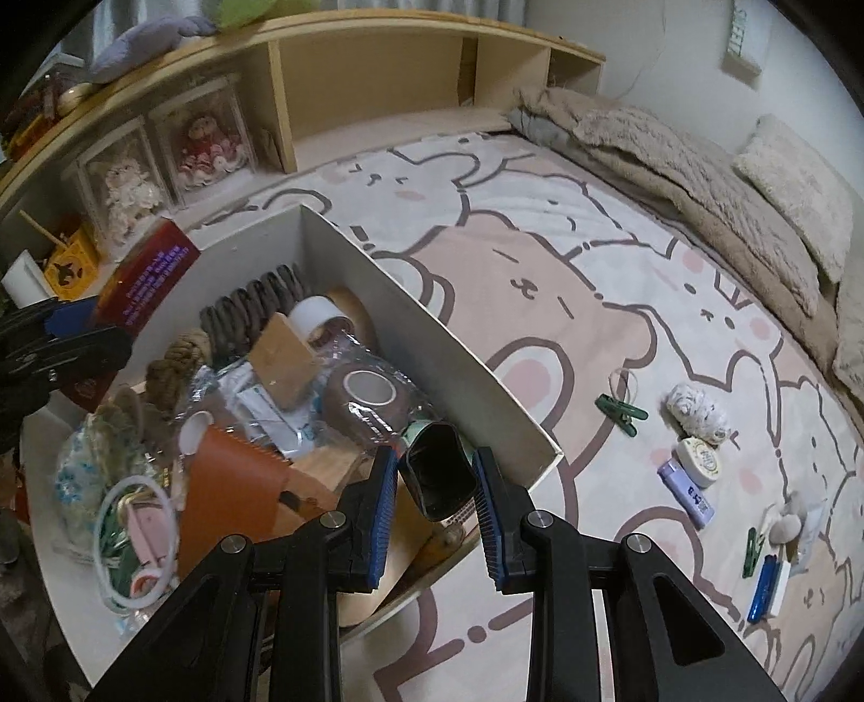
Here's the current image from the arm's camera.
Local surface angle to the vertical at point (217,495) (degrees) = 62
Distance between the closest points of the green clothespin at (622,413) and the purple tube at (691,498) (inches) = 1.6
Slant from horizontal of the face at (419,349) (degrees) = 80
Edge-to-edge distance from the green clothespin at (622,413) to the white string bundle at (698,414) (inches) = 1.7
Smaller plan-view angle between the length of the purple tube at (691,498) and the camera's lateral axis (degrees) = 57
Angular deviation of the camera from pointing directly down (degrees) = 34
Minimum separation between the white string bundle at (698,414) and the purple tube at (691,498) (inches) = 1.5
